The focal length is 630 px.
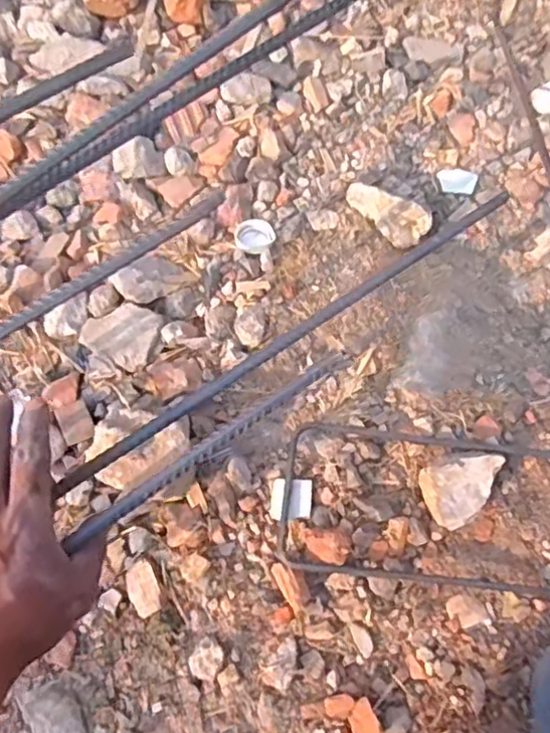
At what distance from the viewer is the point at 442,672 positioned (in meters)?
0.521

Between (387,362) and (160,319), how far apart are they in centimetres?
22.9

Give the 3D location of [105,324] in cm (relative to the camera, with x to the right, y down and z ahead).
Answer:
(-16.9, -4.2, 62.8)

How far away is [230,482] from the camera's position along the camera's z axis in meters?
0.563

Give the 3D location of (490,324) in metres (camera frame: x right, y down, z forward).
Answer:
(0.217, -0.042, 0.632)

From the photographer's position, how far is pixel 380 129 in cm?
71.0

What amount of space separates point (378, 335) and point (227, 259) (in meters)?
0.174

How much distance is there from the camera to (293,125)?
2.326 feet

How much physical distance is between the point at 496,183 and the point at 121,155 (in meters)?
0.410

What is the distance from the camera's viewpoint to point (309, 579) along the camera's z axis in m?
0.553

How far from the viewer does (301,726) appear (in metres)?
0.512

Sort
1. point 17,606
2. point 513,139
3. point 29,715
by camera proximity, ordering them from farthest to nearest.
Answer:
point 513,139 > point 29,715 > point 17,606

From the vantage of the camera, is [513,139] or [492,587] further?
[513,139]

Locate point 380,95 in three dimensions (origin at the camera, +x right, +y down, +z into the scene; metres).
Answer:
(0.120, -0.307, 0.718)

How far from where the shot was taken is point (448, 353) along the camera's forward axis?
0.617 metres

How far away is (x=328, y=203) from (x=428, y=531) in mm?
358

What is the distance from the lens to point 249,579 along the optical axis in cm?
55.2

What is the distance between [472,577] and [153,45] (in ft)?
2.178

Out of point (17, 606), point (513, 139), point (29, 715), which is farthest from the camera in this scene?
point (513, 139)

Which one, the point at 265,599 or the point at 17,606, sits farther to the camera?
the point at 265,599

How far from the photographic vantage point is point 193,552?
0.552m

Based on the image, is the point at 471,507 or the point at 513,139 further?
the point at 513,139

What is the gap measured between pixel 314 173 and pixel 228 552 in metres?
0.411
